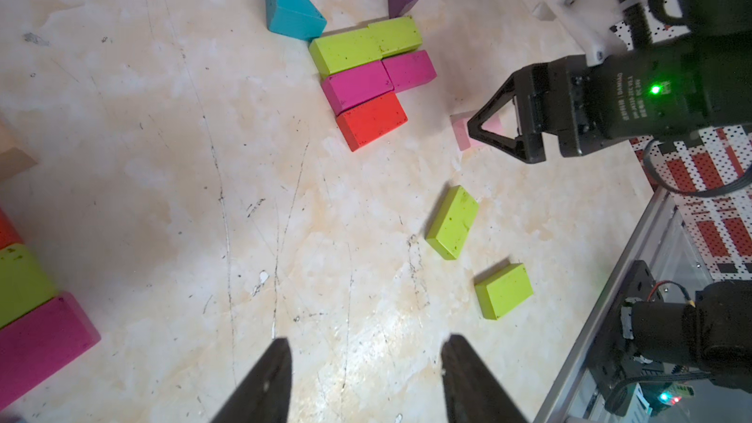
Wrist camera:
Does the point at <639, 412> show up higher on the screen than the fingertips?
No
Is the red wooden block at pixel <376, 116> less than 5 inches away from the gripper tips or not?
No
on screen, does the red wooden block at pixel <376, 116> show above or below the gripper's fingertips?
Above
